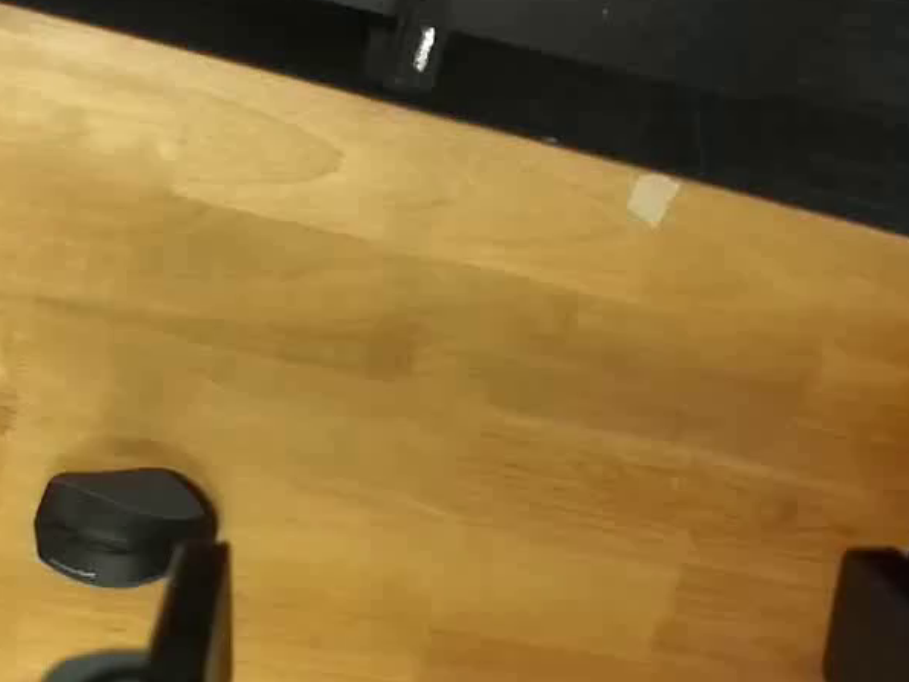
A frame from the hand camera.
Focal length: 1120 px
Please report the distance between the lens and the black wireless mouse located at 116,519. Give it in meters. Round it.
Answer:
About 0.63 m
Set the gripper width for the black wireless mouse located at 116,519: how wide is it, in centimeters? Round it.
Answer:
About 7 cm
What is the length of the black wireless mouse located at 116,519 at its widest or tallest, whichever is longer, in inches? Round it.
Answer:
About 4 in
